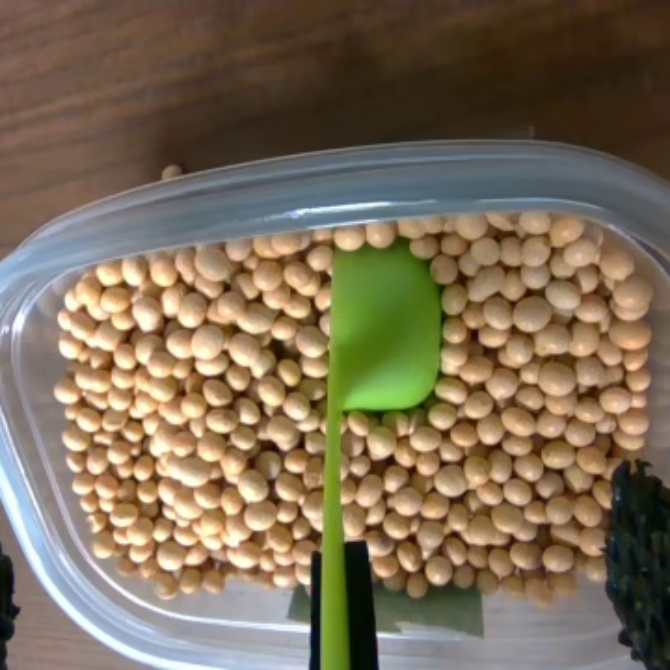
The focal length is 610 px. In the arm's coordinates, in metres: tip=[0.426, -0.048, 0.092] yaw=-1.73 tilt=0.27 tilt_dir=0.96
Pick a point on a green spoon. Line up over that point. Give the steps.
Green spoon: pixel (384, 369)
Going straight down, the gripper lands at: (338, 415)
Offset right in the image ≈ 0.011 m
Offset up in the image ≈ 0.014 m
Image right, in the arm's axes = (cos(yaw), sin(yaw)) = (cos(-1.73), sin(-1.73)) = (-0.159, -0.987)
Image up, in the arm's axes = (-sin(yaw), cos(yaw)) = (0.987, -0.159)
Move = offset right × image right + offset up × image up = 0.011 × (-0.159, -0.987) + 0.014 × (0.987, -0.159) = (0.012, -0.013) m
Target = tip + move = (0.426, -0.048) + (0.012, -0.013) = (0.438, -0.061) m
Distance to move = √(0.012² + (-0.013)²) = 0.018 m
Lined up before moving (within 0.02 m)? 0.018 < 0.02, so yes
